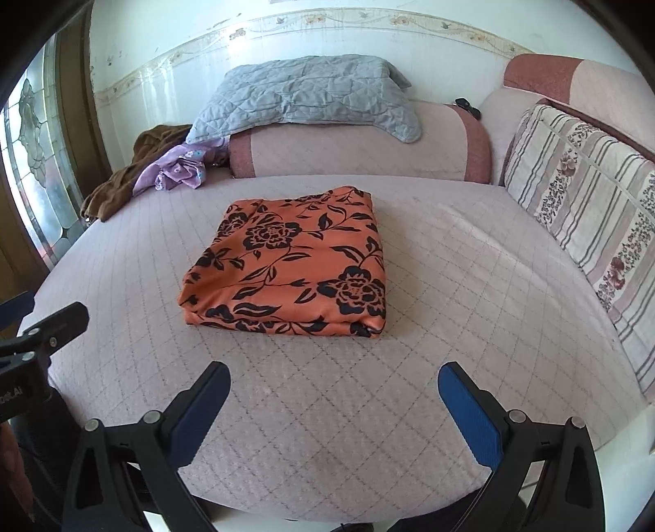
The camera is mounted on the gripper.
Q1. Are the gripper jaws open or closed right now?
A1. The jaws are open, with a wide gap between them.

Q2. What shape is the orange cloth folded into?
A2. It's folded into a roughly rectangular shape.

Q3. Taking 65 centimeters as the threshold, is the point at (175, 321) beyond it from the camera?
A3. No.

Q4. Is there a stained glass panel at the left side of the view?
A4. Yes, there is.

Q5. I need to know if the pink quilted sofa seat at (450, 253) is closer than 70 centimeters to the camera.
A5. Yes.

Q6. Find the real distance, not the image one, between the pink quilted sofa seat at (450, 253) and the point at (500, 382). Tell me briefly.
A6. Best guess: 22.5 centimeters.

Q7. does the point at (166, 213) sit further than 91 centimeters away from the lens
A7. No.

